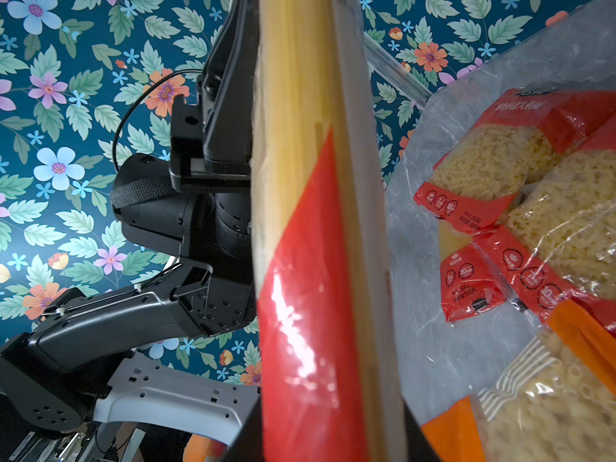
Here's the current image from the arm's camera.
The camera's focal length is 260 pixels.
Quick one: depth of point 516,105?
31.7 centimetres
Report the depth value at point 601,225.
19.5 centimetres
Work out which of point 590,240 and point 482,388 is closer to the camera.
point 590,240
distance camera point 148,144
63.4 centimetres
